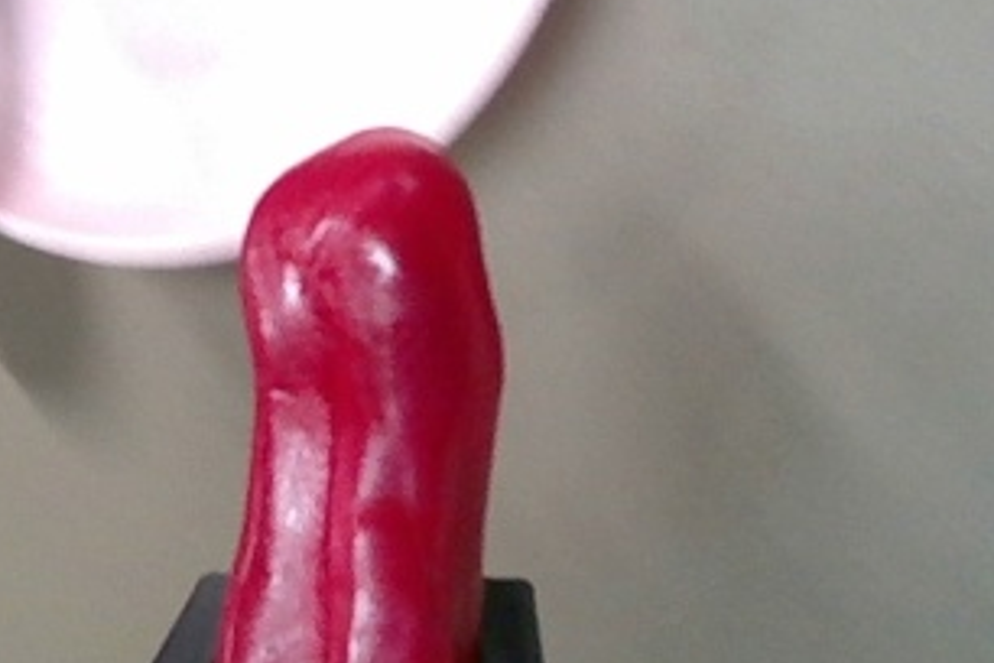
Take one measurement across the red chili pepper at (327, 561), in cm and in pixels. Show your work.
Actual span ≈ 2.5 cm
Edges: (240, 557), (480, 570)
Span in the image = √((480 - 240)² + (570 - 557)²) = 240 px
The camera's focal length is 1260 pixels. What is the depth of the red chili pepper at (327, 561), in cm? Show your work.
Depth = focal length · actual span / span in the image = 1260 · 2.5 / 240 = 13.1 cm
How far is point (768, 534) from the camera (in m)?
0.263
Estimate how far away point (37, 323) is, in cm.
30.5
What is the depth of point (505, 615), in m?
0.149
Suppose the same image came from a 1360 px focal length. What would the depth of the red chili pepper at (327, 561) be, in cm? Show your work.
Depth = focal length · actual span / span in the image = 1360 · 2.5 / 240 = 14.2 cm
